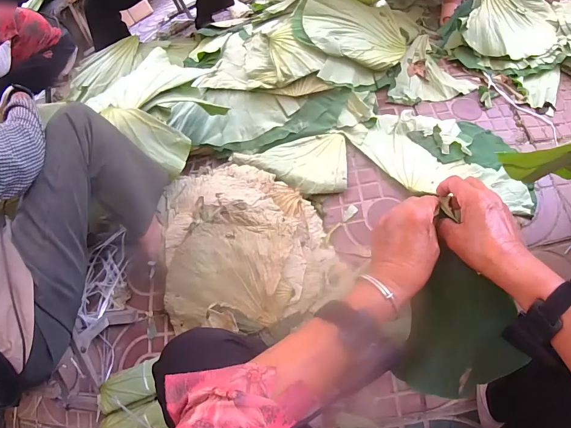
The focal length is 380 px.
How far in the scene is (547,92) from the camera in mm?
856

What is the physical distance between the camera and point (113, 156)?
2.151 ft

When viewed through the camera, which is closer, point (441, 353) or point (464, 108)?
point (441, 353)

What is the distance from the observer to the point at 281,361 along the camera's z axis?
0.290 m

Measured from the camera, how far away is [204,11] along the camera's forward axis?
138.6 centimetres

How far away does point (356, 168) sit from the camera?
3.035ft

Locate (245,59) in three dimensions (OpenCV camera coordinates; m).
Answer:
(-0.128, -0.461, 1.046)

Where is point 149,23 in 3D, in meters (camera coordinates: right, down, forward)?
(-0.746, -1.013, 1.717)

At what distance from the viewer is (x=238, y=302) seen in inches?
29.69

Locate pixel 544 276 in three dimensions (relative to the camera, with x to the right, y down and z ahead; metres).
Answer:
(0.229, 0.053, 0.272)

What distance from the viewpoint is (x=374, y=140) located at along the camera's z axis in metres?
0.939

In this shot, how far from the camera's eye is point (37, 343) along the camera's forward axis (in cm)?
49.4

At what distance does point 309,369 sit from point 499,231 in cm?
21.6

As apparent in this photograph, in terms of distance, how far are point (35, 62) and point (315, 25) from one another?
1.200 metres

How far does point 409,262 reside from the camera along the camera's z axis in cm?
33.3

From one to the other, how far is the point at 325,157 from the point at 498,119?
49.2cm

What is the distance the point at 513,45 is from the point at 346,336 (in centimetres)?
108.5

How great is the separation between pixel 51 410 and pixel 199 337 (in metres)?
0.815

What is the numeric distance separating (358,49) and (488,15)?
1.506 ft
